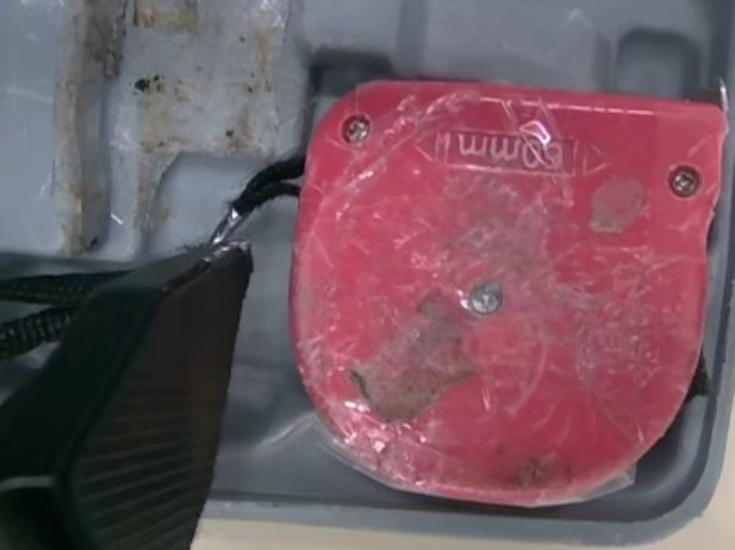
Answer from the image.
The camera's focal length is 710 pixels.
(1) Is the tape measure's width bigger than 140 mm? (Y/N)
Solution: N.
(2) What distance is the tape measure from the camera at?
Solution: 103 mm.
